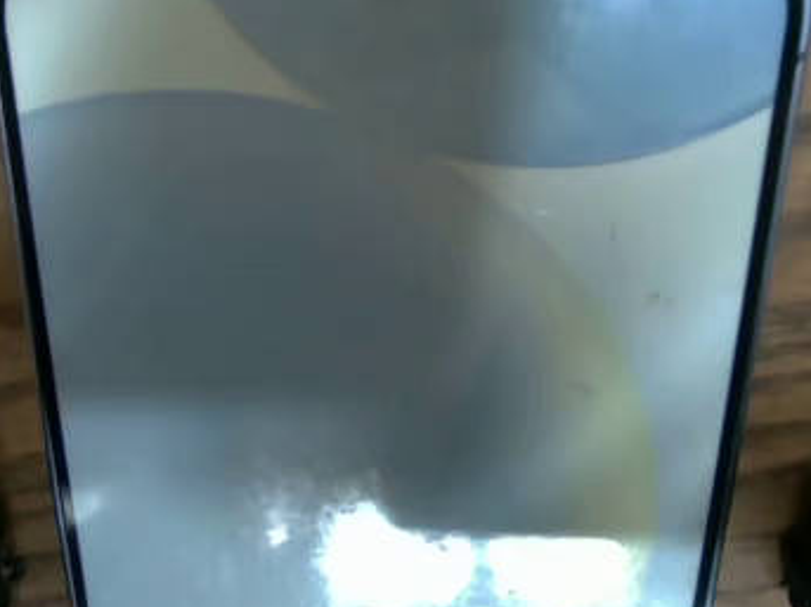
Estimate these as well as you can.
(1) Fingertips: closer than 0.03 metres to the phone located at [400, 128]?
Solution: no
